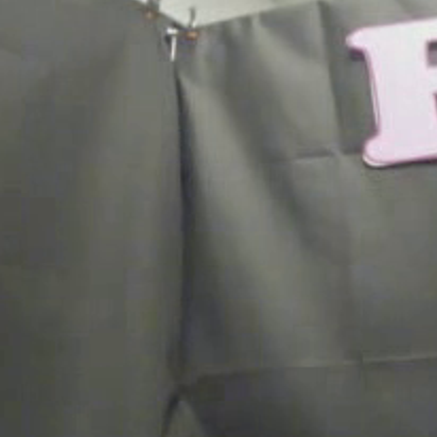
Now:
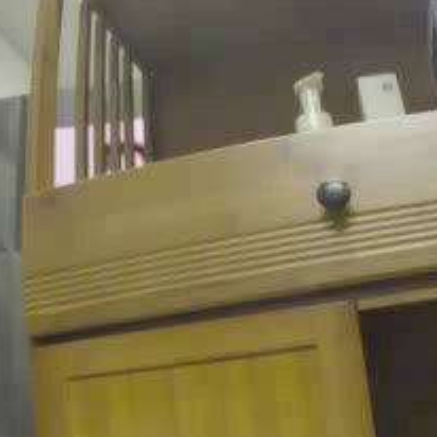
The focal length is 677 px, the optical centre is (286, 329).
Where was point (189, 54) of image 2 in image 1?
out of view
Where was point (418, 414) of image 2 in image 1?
out of view
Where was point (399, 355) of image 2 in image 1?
out of view
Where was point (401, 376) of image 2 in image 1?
out of view
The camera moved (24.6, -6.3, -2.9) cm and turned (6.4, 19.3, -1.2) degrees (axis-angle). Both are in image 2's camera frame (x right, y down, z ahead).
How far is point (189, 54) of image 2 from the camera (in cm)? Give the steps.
Match in image 1: out of view, so can't triangulate
Estimated depth ~ 103.6 cm
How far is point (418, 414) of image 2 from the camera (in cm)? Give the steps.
Match in image 1: out of view, so can't triangulate
Estimated depth ~ 85.3 cm
